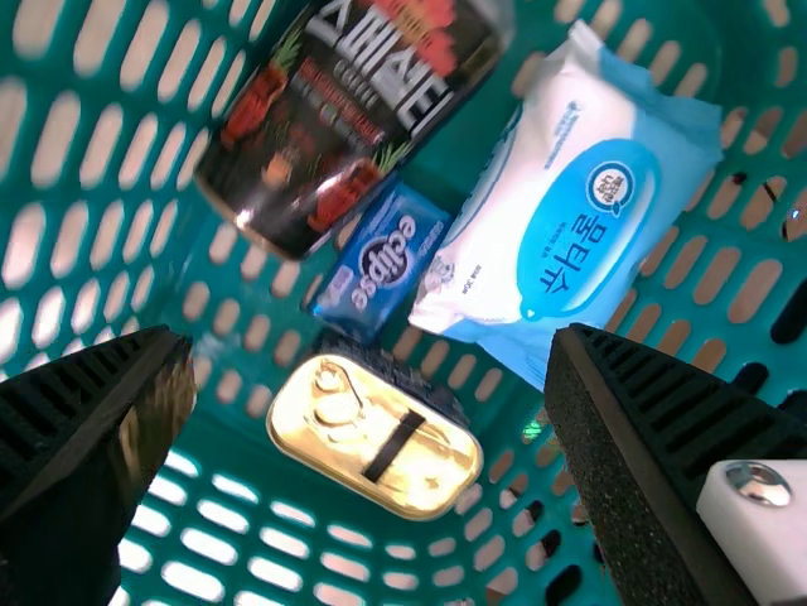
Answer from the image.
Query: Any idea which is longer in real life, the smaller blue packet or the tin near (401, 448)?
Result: tin
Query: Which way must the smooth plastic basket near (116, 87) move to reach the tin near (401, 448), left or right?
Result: right
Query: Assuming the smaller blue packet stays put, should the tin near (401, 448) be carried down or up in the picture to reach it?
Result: up
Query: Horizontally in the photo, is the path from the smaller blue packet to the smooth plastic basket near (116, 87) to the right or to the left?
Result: left
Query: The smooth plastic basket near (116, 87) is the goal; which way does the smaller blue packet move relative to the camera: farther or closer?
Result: closer
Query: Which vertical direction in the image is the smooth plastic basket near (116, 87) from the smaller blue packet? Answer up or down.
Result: up
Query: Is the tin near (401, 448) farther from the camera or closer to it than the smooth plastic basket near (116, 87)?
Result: farther
